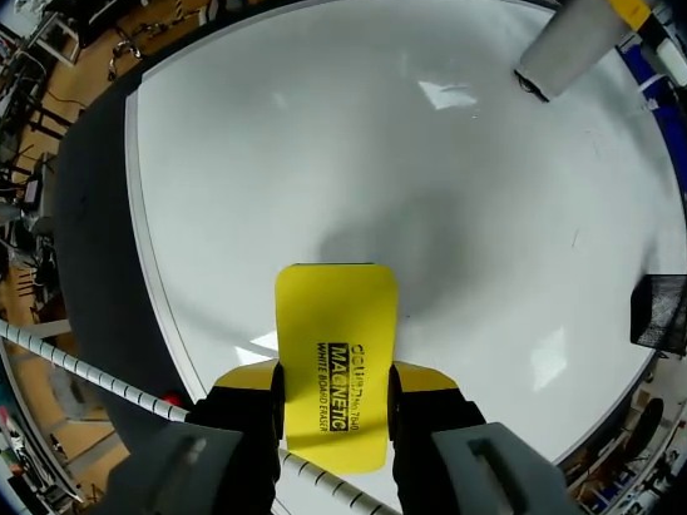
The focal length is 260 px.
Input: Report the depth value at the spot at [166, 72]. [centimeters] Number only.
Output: 17.0
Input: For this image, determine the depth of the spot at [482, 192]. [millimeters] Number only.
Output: 168
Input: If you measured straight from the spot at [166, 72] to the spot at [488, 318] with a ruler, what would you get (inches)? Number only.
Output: 14.3
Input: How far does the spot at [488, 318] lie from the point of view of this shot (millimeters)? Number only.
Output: 166
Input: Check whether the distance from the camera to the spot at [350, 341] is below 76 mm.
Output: No
